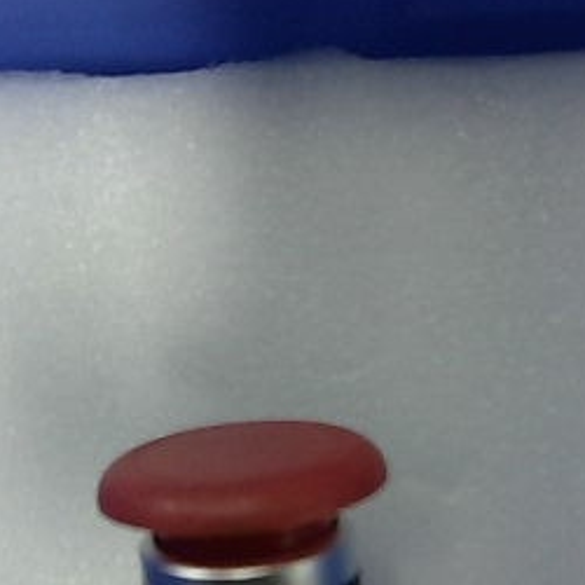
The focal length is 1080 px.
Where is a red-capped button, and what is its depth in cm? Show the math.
Pixel: (242, 483)
Edges: (99, 494), (373, 494)
Size in pixels = 373 - 99 = 274 px
True size ~ 3.9 cm
Distance from the camera = focal length * true size / size in pixels = 1080 * 3.9 / 274 = 15.4 cm
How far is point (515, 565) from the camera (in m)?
0.196
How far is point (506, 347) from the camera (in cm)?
19.4
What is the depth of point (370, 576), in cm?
19.7
